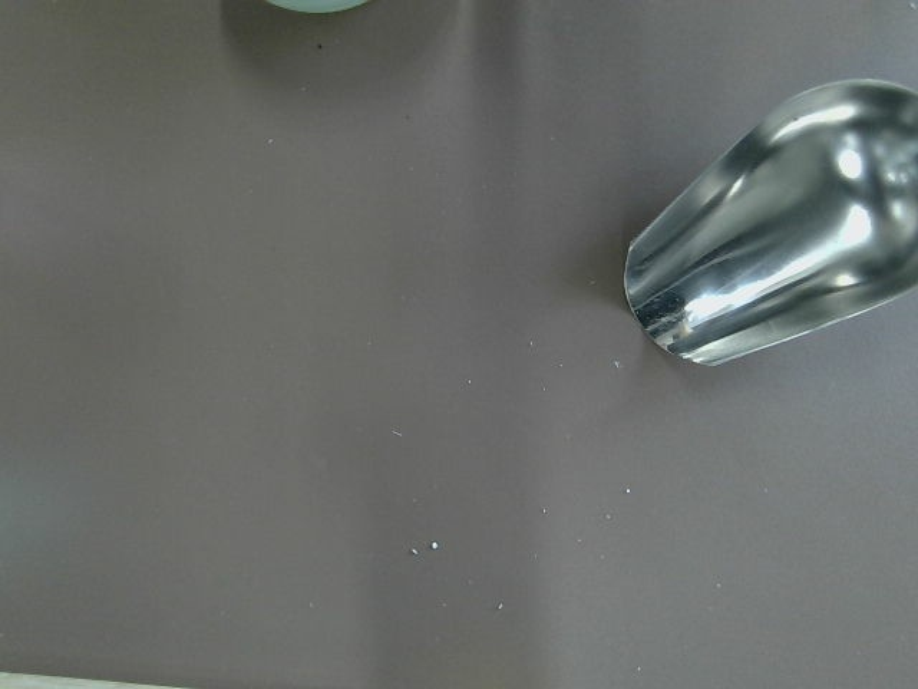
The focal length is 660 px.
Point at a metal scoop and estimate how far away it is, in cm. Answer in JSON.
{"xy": [782, 221], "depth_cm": 29.0}
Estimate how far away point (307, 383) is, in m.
0.356
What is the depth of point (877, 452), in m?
0.312
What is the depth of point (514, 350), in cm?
34.0
